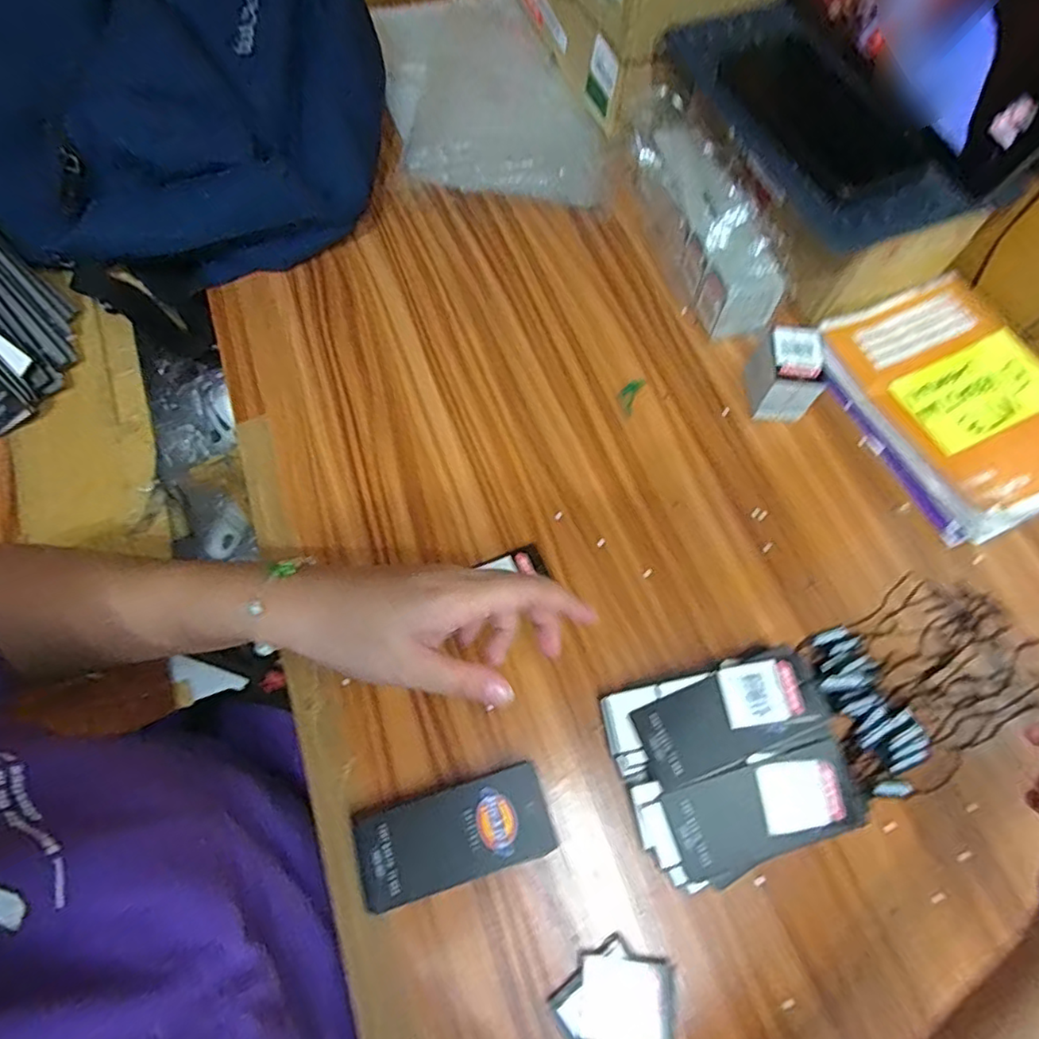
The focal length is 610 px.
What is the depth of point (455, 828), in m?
0.347
